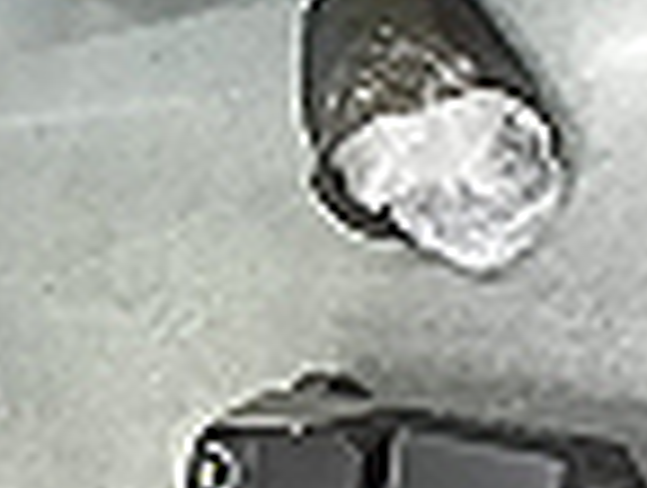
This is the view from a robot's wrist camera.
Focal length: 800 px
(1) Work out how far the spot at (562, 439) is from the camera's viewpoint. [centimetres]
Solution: 74.5 centimetres
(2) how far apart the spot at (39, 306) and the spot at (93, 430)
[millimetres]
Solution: 276 millimetres
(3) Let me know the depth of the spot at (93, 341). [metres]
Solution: 1.450 metres
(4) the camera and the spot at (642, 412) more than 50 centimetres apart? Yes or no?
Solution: yes
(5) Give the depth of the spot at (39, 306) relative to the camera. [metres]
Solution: 1.553 metres
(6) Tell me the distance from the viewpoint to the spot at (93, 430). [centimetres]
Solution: 143.5 centimetres
